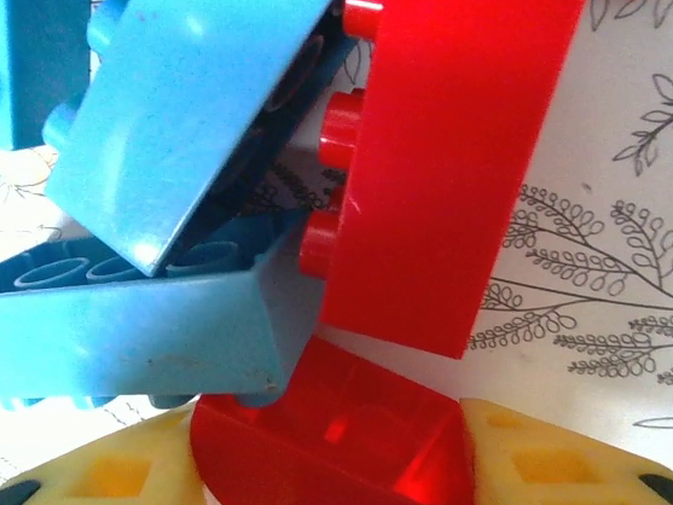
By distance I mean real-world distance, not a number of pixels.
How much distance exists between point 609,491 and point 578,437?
1.3 cm

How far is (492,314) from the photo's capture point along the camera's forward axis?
9.1 centimetres

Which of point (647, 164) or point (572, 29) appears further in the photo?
point (647, 164)

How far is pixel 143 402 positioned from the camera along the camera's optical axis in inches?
4.62

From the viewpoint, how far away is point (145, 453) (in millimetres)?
72

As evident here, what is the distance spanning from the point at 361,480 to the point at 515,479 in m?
0.023

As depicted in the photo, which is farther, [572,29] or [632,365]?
[632,365]

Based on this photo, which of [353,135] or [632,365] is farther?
[632,365]

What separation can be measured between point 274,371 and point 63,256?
0.060 meters

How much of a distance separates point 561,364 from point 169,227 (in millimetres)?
77

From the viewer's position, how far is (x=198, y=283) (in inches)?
2.52

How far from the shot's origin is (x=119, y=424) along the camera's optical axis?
4.79 inches

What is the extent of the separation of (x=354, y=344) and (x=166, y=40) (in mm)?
68

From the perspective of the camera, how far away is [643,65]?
72mm

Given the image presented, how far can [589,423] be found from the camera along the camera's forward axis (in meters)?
0.096

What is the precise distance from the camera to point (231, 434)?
2.99 inches

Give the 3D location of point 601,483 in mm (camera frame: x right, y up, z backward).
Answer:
(36, -32, -65)

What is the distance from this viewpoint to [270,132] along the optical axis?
7.3cm

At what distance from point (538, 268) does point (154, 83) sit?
7.0 centimetres

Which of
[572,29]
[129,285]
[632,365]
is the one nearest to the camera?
[572,29]

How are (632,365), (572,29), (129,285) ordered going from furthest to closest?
(632,365)
(129,285)
(572,29)

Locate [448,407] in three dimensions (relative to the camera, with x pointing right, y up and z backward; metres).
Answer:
(0.022, -0.031, -0.095)

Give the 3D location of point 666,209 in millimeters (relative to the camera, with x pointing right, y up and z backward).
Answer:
(55, 7, -79)
